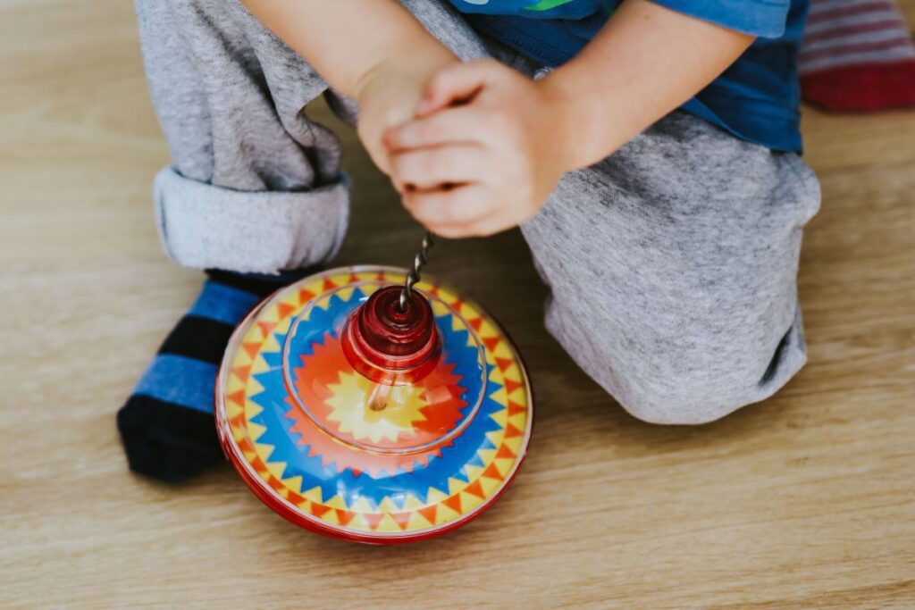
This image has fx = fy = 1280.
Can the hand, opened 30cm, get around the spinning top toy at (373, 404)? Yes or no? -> Yes.
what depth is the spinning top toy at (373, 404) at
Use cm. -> 70.3cm.
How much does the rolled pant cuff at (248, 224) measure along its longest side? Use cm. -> 11.5cm.
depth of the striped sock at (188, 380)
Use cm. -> 75.8cm.
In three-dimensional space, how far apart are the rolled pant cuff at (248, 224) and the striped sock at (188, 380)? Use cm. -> 10.0cm.
